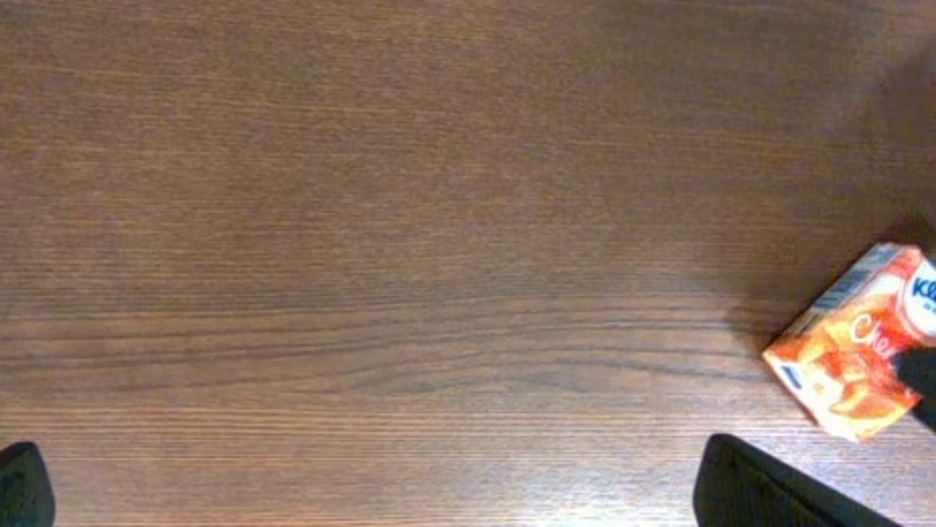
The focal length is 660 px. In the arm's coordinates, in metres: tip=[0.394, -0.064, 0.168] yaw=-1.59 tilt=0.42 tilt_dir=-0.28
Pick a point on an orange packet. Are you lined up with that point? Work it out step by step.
Orange packet: pixel (892, 309)
Where the gripper would land: (326, 303)
Error right in the picture ≈ 0.237 m
Error up in the picture ≈ -0.001 m
Picture right, in the arm's axes = (cos(yaw), sin(yaw)) = (cos(-1.59), sin(-1.59)) = (-0.019, -1.000)
Picture up, in the arm's axes = (-sin(yaw), cos(yaw)) = (1.000, -0.019)
Move = error right · picture right + error up · picture up = 0.237 · (-0.019, -1.000) + (-0.001) · (1.000, -0.019) = (-0.006, -0.237) m
Target = tip + move = (0.394, -0.064) + (-0.006, -0.237) = (0.388, -0.301) m
Length of the move = √((-0.006)² + (-0.237)²) = 0.237 m
Lined up (within 0.02 m)? 0.237 ≥ 0.02, so no
